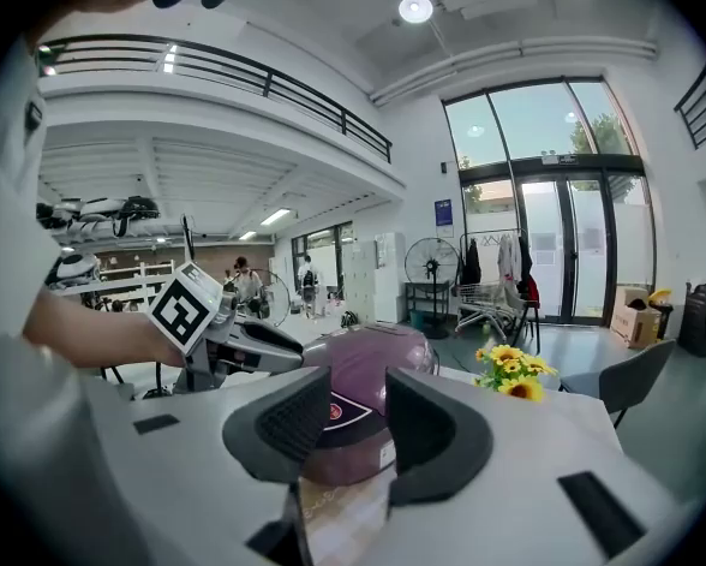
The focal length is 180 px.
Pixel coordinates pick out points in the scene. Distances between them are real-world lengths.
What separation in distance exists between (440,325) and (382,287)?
121.8 cm

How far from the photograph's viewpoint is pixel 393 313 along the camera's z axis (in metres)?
3.226

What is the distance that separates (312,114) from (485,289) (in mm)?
3702

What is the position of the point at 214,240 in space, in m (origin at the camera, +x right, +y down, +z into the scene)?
(-4.266, -1.274, 4.780)

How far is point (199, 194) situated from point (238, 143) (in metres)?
2.080

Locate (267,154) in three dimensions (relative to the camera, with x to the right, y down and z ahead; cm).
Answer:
(-92.6, -136.4, 160.5)

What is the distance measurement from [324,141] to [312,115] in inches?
27.59

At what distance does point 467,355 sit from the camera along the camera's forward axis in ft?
6.163

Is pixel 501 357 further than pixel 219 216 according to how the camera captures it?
No

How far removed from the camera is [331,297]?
5272 mm

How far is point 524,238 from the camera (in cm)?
216.1

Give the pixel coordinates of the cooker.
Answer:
(372, 356)

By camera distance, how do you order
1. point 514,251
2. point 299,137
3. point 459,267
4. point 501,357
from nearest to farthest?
1. point 501,357
2. point 299,137
3. point 514,251
4. point 459,267

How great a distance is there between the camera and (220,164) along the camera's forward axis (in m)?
1.876

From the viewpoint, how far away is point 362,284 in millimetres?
3754

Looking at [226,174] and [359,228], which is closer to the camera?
[226,174]

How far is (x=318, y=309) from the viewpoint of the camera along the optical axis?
500.8 centimetres

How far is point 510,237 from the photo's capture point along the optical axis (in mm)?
2075
